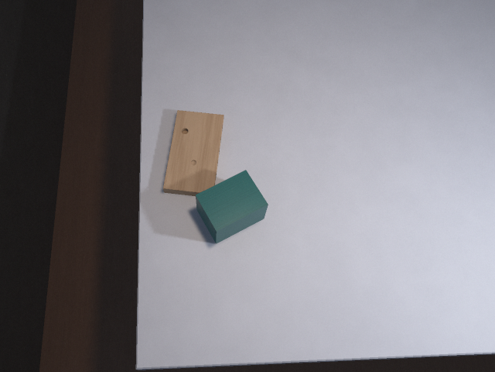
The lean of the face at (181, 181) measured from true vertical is 90°.
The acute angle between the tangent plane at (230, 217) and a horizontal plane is 0°.
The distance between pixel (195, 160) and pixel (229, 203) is 12.1cm.
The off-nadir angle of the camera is 25°.
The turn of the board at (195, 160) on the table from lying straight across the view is 85°.
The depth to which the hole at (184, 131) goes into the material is 0.9cm.
